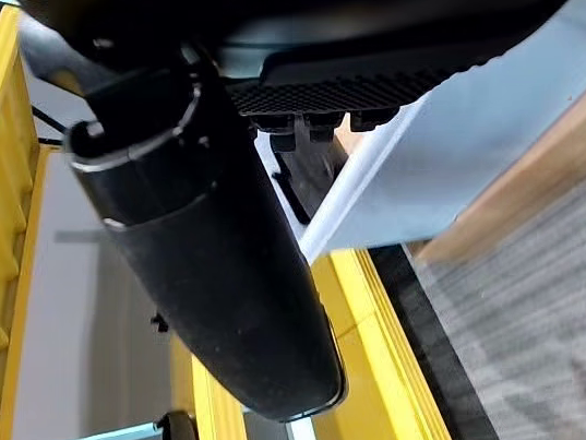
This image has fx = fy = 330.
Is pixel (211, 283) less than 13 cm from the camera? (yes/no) yes
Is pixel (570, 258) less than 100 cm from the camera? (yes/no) yes
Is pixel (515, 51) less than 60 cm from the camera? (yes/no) yes
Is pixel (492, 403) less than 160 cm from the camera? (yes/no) yes
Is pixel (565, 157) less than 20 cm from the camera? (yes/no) no
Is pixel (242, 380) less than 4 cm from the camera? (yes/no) no
